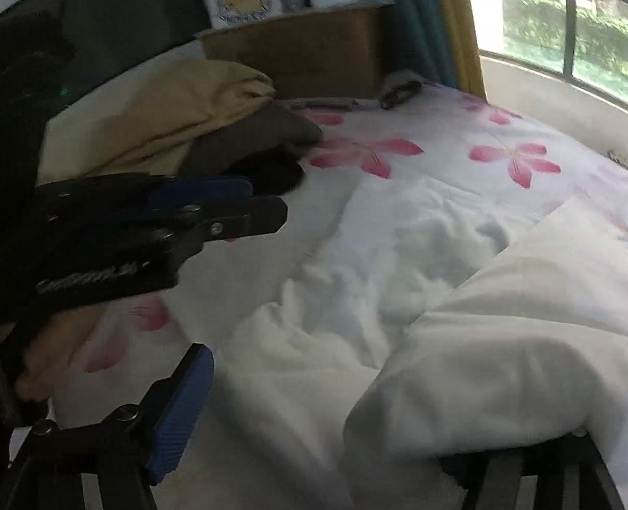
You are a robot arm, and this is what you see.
What is the Euclidean distance between the point at 268,162 and the garment at 414,262?
0.164 m

Along the viewing direction, how far away is the point at 177,449?
0.074 m

Depth to the point at 430,197, please.
0.243 m

What's the depth to the garment at 414,262?
0.201 m

Depth estimate for the point at 268,162, please.
0.286 m

Which one is closer to the lens, the point at 345,354 or the point at 94,450, in this image?
the point at 94,450

Estimate the camera's range to the point at 265,340.
0.176 m

